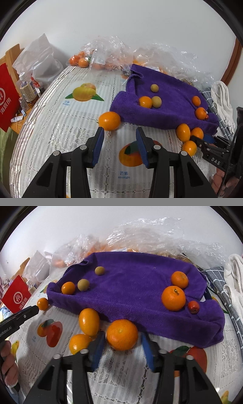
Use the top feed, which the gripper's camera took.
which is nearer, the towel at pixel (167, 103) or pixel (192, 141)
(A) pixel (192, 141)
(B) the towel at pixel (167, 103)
A
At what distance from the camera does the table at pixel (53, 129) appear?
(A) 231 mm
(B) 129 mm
B
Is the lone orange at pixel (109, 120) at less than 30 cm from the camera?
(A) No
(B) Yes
B
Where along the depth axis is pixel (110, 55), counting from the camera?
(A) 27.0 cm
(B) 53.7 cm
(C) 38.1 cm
A
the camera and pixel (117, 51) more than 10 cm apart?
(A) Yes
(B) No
A
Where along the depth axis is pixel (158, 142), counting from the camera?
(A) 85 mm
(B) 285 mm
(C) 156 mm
C
